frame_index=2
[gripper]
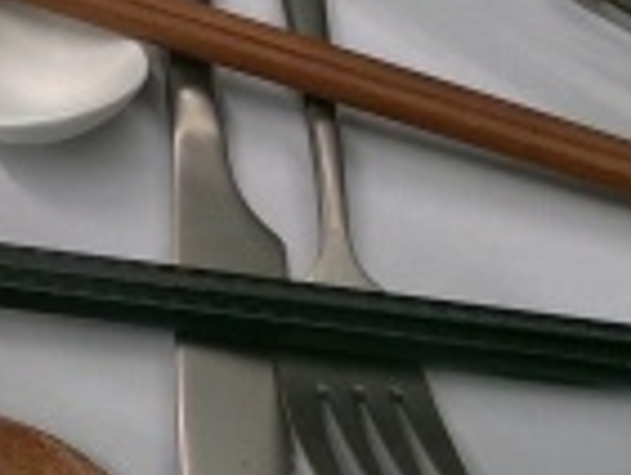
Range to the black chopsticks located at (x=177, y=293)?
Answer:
0.162 metres
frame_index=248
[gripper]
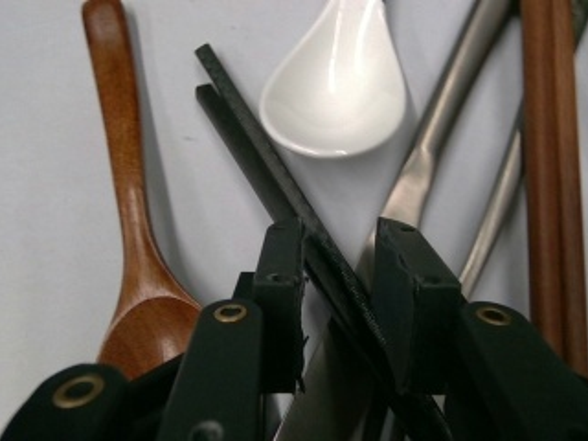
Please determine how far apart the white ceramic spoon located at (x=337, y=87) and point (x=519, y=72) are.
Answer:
0.062 metres
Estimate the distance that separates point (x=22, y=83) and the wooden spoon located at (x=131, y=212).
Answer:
0.077 metres
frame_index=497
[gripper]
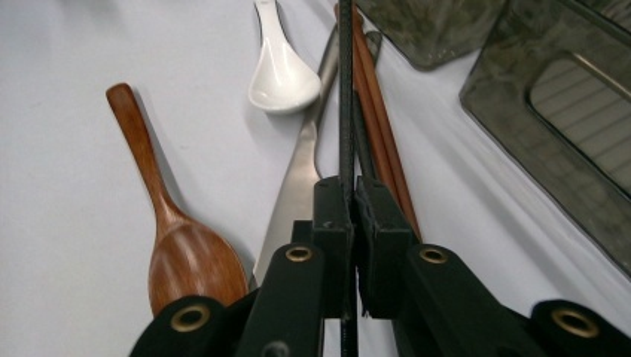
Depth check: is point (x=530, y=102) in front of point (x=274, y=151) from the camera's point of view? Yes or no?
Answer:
yes
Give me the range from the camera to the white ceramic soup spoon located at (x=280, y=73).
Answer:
0.198 metres
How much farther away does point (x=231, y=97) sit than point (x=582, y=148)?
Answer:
0.072 metres
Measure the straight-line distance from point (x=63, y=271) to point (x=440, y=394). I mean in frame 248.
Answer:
0.110 metres
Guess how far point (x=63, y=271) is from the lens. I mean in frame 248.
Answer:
0.122 metres
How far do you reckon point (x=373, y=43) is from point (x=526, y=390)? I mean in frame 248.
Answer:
0.113 metres
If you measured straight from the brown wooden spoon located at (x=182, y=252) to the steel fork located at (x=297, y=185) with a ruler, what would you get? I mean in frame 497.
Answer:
0.063 metres
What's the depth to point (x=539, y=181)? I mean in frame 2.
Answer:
0.192 metres
